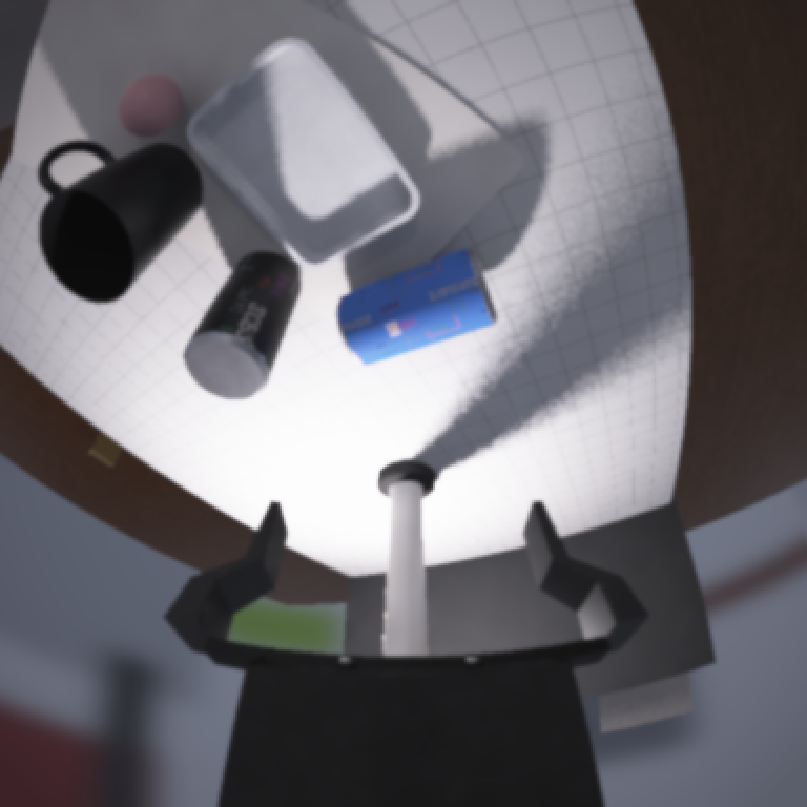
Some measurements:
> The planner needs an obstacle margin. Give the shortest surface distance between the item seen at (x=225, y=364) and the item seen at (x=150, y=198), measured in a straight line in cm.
5.6
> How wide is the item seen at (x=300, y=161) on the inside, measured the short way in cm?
10.1
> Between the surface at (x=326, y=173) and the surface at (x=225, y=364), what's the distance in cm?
16.0
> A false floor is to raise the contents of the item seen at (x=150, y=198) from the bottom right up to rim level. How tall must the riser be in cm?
10.4
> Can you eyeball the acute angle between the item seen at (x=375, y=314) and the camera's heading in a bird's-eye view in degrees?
66
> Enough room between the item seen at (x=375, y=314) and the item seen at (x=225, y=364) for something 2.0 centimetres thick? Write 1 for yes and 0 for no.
1
